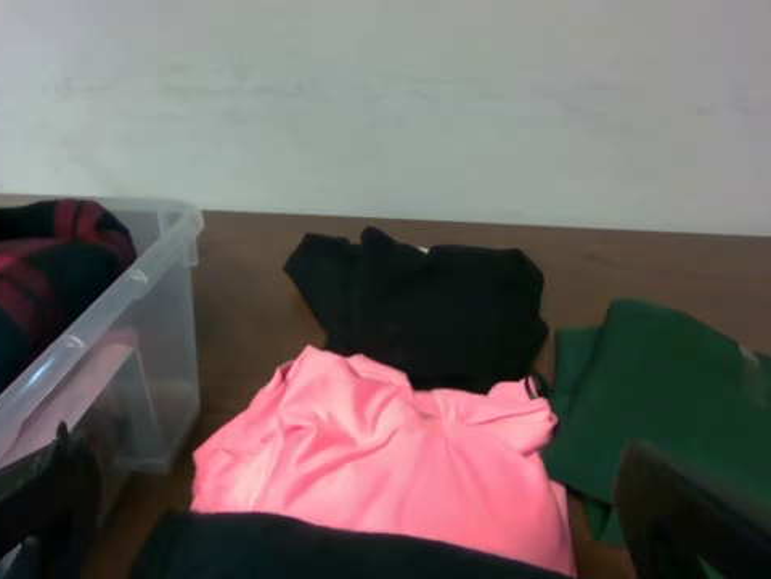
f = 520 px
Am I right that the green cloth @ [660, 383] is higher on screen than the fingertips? yes
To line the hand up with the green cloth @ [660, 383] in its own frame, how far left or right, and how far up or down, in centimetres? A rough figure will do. right 17, down 10
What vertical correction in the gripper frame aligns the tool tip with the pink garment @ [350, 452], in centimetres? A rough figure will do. down 12
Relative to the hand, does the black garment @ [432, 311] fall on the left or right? right
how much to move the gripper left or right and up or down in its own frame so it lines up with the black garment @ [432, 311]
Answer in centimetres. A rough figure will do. right 5, down 11
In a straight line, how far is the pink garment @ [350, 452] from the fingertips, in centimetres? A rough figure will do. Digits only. 18
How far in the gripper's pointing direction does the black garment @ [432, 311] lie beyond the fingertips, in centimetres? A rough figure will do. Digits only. 27
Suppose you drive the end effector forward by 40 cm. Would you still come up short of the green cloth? no
